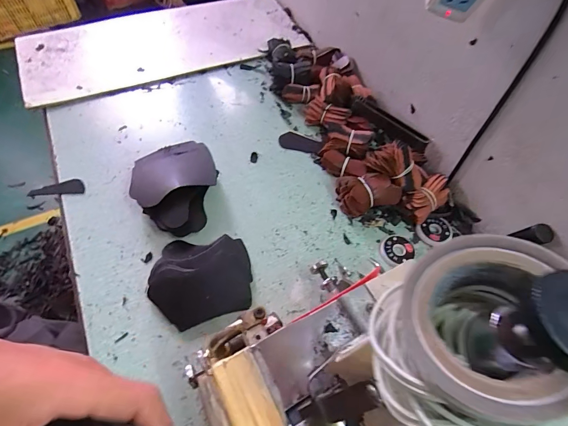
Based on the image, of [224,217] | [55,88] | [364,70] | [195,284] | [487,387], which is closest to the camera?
[487,387]

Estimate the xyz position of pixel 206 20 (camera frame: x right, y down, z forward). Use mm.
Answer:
(-164, -408, 711)

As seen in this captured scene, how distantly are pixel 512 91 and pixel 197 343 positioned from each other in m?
0.464

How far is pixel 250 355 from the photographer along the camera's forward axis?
273mm

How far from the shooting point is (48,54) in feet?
2.041

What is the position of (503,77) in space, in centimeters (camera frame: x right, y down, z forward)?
(28.2, -17.4, 43.1)

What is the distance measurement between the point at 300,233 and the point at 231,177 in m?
0.143

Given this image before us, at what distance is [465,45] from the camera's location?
40.7 centimetres

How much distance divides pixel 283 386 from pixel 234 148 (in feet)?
1.302

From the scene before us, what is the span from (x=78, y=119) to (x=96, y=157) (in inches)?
3.70

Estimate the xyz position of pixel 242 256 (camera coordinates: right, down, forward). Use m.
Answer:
(-0.055, 0.058, 0.451)

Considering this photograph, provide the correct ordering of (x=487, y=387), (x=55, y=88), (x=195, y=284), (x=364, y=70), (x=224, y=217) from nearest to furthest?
(x=487, y=387) → (x=195, y=284) → (x=224, y=217) → (x=55, y=88) → (x=364, y=70)

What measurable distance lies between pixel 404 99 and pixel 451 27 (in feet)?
0.520

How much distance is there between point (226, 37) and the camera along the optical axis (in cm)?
69.9

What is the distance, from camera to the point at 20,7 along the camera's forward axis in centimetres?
160.2

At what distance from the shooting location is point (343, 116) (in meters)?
0.566

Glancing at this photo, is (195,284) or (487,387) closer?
(487,387)

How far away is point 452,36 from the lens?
399 mm

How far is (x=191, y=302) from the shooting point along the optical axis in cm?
41.6

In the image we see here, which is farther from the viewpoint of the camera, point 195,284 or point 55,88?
point 55,88

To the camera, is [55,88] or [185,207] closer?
[185,207]

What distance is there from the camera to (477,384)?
0.085 metres

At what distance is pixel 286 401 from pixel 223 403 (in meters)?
0.048
